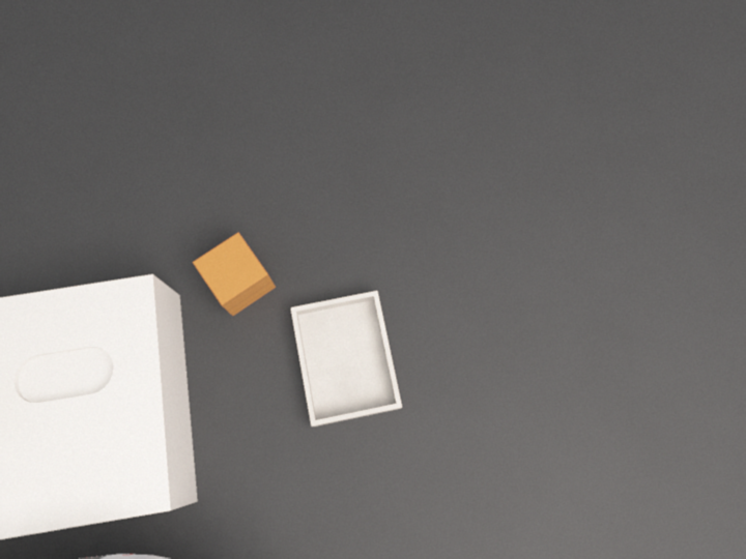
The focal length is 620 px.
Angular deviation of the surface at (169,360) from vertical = 0 degrees
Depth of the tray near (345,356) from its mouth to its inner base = 1.3 centimetres
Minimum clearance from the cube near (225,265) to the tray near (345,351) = 2.2 centimetres
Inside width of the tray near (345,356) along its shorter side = 5.2 centimetres
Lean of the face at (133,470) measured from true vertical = 90 degrees
